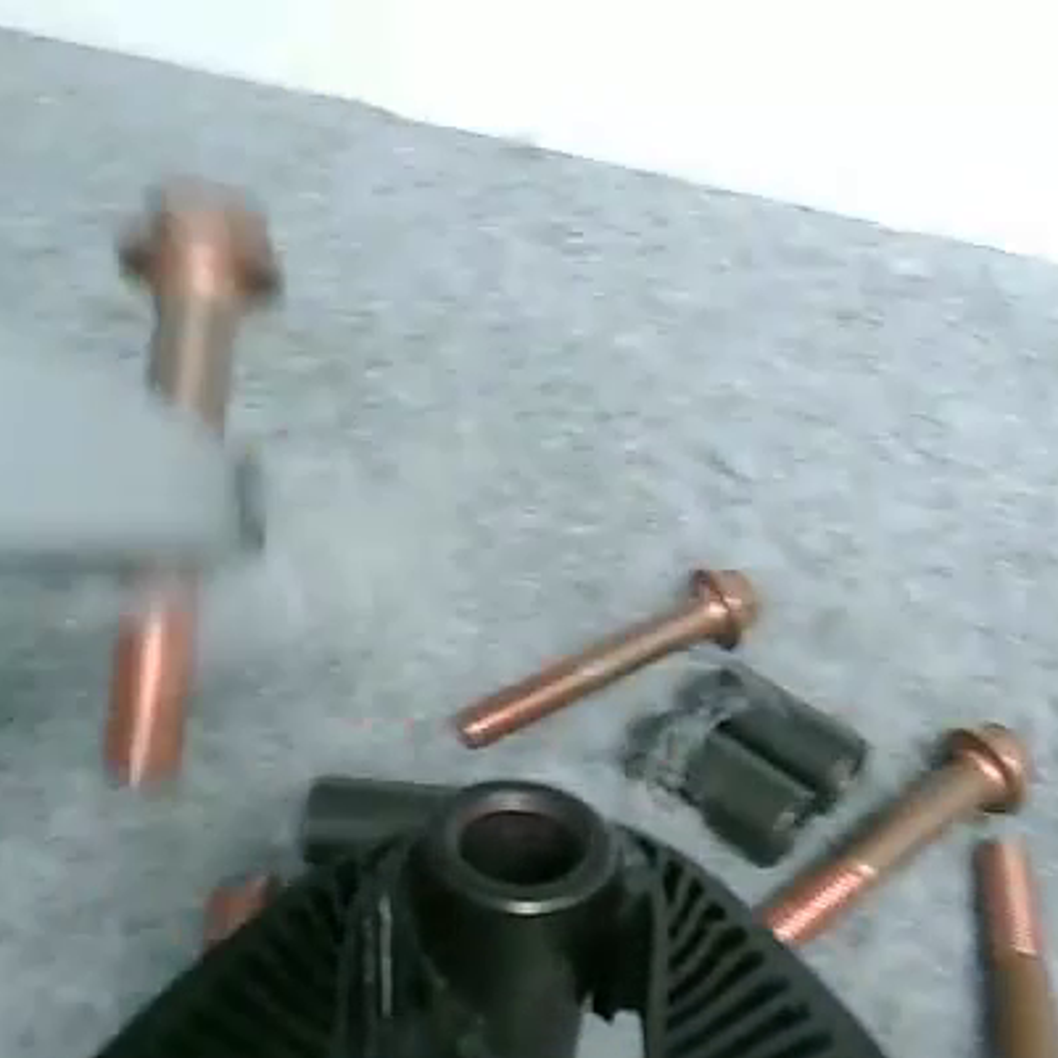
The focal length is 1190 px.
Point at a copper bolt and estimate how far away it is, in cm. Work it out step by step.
Pixel: (718, 608)
Edge pixels: (462, 710), (756, 591)
Apparent span = sqrt((756 - 462)^2 + (710 - 591)^2) = 317 px
True span ≈ 7.1 cm
Distance from the camera = focal length * true span / apparent span = 1190 * 7.1 / 317 = 26.7 cm
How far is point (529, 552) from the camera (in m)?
0.29
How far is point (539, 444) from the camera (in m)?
0.33
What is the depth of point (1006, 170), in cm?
40.2
